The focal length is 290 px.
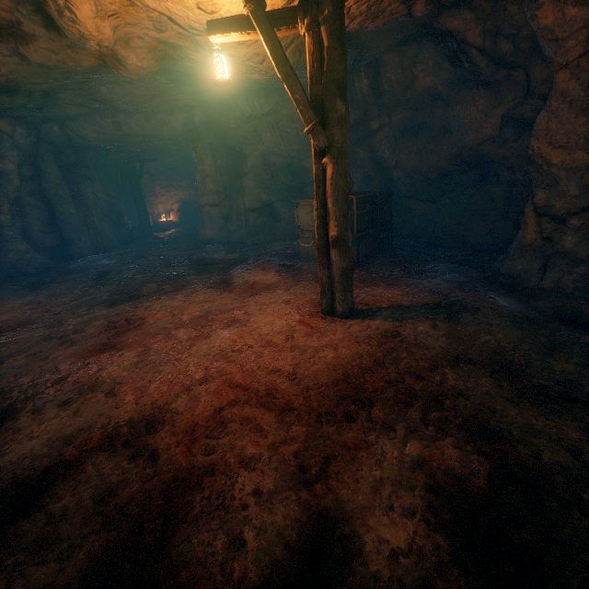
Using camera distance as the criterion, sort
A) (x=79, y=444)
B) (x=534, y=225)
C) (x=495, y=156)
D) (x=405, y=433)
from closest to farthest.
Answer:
(x=405, y=433)
(x=79, y=444)
(x=534, y=225)
(x=495, y=156)

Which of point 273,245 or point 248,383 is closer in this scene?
point 248,383

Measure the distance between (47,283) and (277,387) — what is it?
31.1 feet

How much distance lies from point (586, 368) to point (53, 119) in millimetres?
16110

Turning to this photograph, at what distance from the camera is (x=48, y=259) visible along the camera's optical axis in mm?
11695

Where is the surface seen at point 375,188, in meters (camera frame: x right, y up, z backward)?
(3.06, 4.04, -11.18)

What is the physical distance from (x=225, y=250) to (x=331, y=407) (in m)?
9.05

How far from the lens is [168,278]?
26.0 ft

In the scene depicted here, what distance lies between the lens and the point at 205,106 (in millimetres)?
10719

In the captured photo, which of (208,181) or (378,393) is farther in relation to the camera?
(208,181)

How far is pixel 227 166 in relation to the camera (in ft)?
40.6

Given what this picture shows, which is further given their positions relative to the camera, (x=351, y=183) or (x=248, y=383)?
(x=351, y=183)

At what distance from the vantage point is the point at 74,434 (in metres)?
2.99

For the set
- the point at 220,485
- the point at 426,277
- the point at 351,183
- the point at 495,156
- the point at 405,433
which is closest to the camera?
the point at 220,485

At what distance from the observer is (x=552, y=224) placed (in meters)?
5.02

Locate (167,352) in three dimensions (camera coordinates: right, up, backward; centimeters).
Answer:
(-186, -84, -429)

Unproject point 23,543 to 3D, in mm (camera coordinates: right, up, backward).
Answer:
(-1862, -1710, -2023)

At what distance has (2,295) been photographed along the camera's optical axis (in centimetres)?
825

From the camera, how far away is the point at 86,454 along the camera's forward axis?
2766 mm

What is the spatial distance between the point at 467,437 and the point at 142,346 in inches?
170

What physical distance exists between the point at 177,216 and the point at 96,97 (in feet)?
39.7

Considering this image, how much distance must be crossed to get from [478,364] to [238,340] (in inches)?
124

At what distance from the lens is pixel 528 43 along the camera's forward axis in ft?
18.4
